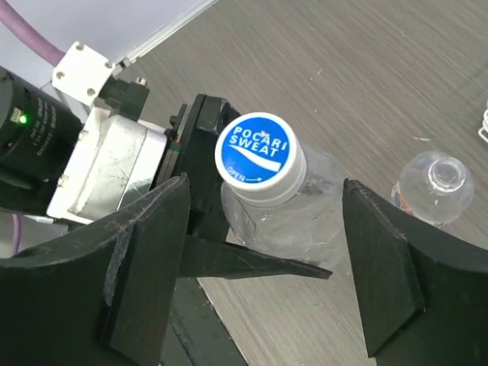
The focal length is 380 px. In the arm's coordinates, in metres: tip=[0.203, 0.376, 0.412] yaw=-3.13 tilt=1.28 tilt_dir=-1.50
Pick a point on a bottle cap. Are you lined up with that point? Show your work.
Bottle cap: pixel (259, 155)
Spot straight below the gripper: (263, 186)
Offset right in the image ≈ 0.004 m
Offset up in the image ≈ 0.004 m
Image right, in the arm's axes = (cos(yaw), sin(yaw)) = (cos(-3.13), sin(-3.13)) = (-1.000, -0.012)
Image up, in the arm's axes = (-sin(yaw), cos(yaw)) = (0.012, -1.000)
Move = offset right × image right + offset up × image up = 0.004 × (-1.000, -0.012) + 0.004 × (0.012, -1.000) = (-0.004, -0.004) m
Target = tip + move = (0.203, 0.376) + (-0.004, -0.004) = (0.199, 0.372) m
Length of the move = √((-0.004)² + (-0.004)²) = 0.006 m
Lined up (within 0.02 m)? 0.006 < 0.02, so yes
